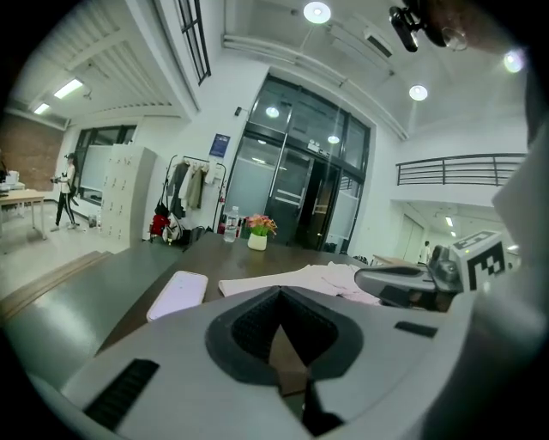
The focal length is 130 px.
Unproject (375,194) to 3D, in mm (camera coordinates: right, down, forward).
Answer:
(2830, -772, 3183)

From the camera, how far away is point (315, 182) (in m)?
3.154

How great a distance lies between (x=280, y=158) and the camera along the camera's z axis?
268.2 centimetres

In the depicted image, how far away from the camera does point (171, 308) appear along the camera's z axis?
157 millimetres

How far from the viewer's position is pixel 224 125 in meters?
2.101

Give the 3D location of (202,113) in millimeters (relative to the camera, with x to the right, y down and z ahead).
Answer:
(-1498, -2153, 1941)

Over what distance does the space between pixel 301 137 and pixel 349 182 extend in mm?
1835

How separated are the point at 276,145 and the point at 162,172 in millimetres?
2470

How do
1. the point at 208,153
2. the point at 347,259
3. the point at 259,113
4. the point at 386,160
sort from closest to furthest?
the point at 347,259
the point at 208,153
the point at 259,113
the point at 386,160

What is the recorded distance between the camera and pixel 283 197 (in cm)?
290.2

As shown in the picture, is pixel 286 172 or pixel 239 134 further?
pixel 286 172

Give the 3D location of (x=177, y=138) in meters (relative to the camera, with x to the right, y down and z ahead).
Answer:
(-1.952, -1.618, 1.915)

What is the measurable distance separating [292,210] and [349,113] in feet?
11.592

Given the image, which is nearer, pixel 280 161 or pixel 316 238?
pixel 280 161

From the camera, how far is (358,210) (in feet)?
11.125

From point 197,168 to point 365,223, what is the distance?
13.468ft

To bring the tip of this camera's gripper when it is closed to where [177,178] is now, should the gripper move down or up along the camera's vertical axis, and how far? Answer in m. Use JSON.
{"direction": "up", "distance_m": 0.739}

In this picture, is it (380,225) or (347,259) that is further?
(380,225)

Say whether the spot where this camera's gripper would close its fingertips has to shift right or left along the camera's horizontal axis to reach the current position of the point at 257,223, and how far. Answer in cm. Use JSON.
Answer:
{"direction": "left", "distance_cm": 10.7}

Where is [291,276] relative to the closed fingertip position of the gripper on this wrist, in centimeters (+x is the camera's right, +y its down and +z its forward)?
(4.6, 15.4, 35.8)

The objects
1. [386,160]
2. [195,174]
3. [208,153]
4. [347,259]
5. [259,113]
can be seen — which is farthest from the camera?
[386,160]

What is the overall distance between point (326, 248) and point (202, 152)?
375.9 centimetres

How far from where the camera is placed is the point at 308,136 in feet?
9.526

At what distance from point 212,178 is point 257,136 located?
146.8cm

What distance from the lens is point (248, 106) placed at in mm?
2139

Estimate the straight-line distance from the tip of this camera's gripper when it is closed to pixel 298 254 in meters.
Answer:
0.704

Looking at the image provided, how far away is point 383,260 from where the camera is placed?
4.680 feet
